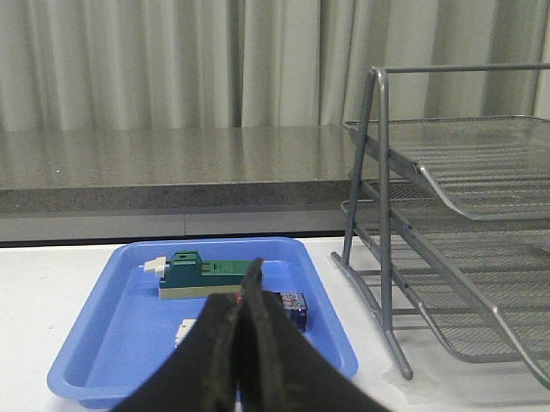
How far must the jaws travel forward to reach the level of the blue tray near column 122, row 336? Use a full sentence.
Counting only the direction the gripper points, the blue tray near column 122, row 336 is ahead of the jaw tips by 31.5 centimetres.
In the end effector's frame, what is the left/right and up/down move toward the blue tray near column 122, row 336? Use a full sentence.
The sideways and vertical offset from the gripper's axis to the blue tray near column 122, row 336 is 11.2 centimetres left and 21.2 centimetres down.
